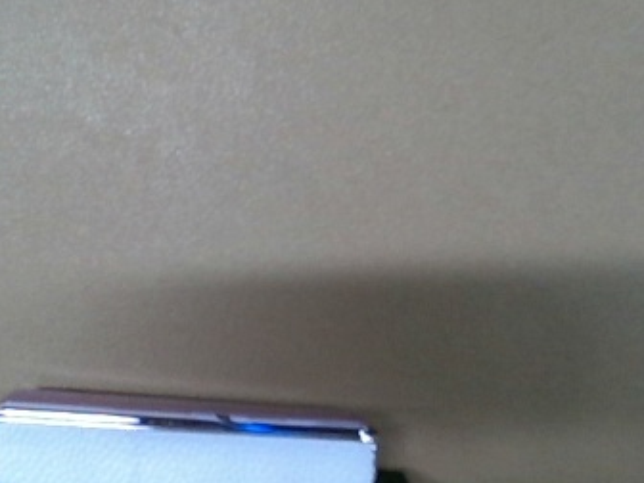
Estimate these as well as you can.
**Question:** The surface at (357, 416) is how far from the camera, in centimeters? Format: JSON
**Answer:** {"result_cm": 15.2}

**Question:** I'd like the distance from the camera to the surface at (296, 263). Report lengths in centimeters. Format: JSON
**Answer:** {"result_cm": 15.2}

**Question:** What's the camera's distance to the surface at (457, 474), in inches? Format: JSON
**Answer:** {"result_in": 6.1}

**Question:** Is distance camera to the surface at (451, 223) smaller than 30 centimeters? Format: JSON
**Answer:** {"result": true}

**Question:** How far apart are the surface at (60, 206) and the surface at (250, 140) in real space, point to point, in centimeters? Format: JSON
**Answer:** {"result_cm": 4.2}

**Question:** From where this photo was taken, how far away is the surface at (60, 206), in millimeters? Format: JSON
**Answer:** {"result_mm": 151}

